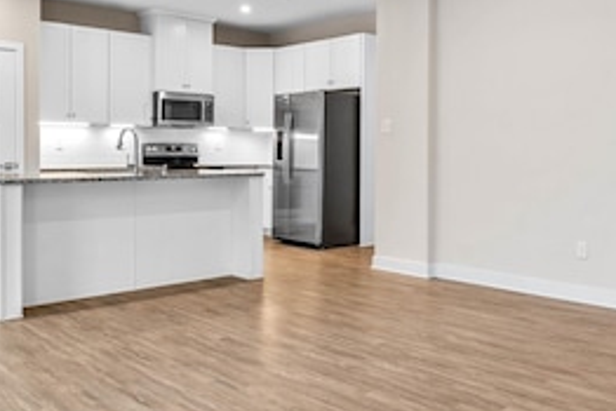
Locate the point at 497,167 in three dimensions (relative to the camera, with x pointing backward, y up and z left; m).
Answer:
(-5.97, 0.30, -1.59)

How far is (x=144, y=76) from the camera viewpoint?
8.78 meters

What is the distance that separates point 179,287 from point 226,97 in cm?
428

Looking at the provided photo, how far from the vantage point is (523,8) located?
580 centimetres

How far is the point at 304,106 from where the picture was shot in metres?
8.73

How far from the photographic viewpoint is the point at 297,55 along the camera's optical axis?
30.8 ft

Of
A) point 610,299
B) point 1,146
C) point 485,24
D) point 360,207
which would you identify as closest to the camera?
point 610,299

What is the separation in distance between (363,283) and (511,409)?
331 centimetres

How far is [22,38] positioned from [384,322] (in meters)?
4.82

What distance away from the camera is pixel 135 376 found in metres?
3.54

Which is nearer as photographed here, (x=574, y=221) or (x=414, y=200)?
(x=574, y=221)

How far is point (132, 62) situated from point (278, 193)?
2.28 metres

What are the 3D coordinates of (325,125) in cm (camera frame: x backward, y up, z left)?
(-844, 89, -23)

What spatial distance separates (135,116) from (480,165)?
4.36m

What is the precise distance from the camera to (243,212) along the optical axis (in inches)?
250

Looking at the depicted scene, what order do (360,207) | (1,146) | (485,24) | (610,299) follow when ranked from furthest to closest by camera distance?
(360,207) → (1,146) → (485,24) → (610,299)

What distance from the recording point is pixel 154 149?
9082mm

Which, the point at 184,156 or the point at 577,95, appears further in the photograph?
the point at 184,156

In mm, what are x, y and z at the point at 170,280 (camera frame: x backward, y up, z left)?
(-5941, -628, 1100)

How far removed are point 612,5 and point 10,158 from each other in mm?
5570

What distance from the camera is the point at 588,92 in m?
5.34

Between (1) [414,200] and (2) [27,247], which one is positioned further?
(1) [414,200]

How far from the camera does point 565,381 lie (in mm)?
3366
